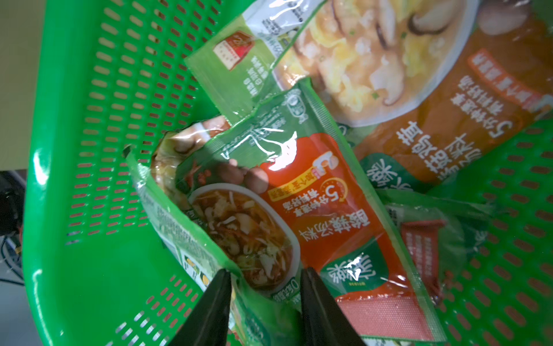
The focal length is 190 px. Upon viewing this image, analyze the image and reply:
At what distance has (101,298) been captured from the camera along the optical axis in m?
0.15

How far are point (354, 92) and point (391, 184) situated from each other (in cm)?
5.5

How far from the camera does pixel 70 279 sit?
14.6cm

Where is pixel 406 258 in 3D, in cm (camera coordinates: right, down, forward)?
(7.5, 4.5, 10.6)

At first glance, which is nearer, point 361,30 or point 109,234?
point 361,30

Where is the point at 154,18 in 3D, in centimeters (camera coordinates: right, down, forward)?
(-7.1, -8.8, 12.0)

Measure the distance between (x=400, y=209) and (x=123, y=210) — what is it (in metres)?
0.21

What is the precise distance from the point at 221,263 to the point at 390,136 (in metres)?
0.11

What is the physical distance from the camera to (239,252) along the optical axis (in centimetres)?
14.3

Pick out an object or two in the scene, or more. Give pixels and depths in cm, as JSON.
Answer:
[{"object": "condiment packets", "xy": [314, 210], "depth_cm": 11.7}]

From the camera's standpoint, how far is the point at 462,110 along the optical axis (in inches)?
3.87

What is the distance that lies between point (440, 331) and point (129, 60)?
0.751 feet

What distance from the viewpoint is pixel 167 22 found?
12.6 centimetres

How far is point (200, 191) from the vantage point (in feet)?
0.44

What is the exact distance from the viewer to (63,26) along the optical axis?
0.305ft

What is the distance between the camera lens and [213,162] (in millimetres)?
124

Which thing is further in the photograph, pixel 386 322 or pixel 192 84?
pixel 192 84

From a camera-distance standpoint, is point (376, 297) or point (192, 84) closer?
point (376, 297)
